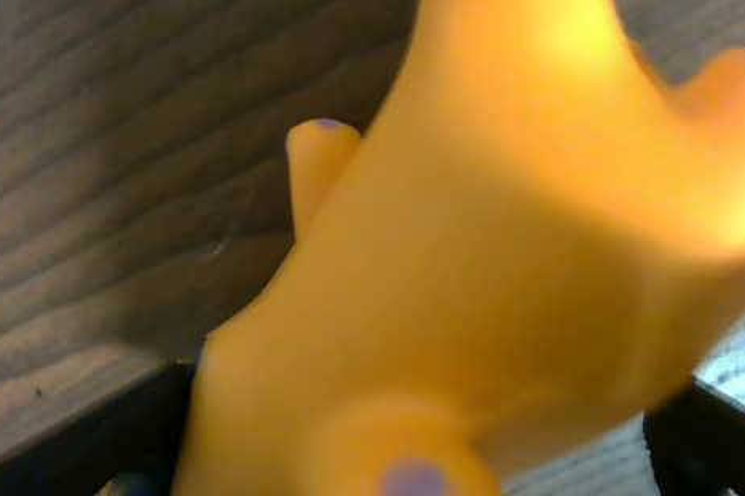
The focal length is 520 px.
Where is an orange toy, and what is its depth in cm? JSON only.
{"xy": [568, 208], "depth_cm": 7.0}
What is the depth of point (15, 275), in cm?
13.3
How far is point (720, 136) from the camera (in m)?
0.068
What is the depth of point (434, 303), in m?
0.076
